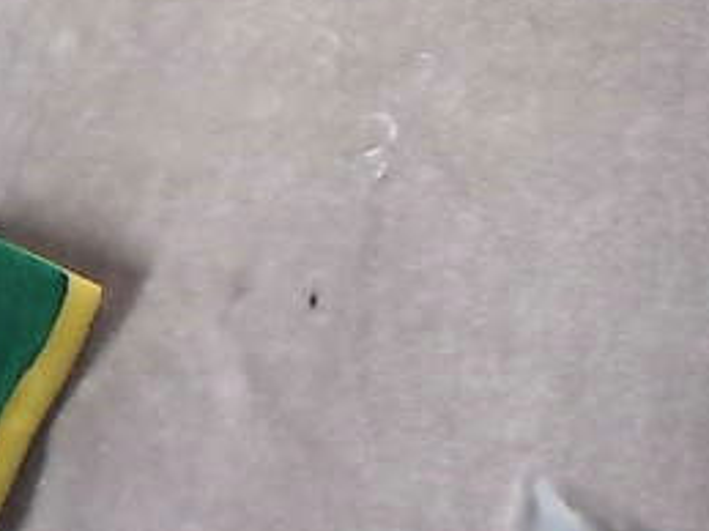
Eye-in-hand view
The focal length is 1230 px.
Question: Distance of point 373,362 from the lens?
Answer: about 340 mm

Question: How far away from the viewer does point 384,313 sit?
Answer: about 344 mm

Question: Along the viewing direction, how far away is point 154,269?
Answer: about 372 mm

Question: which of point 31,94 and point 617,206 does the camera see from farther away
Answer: point 31,94

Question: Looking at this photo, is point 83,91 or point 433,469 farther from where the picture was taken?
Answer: point 83,91

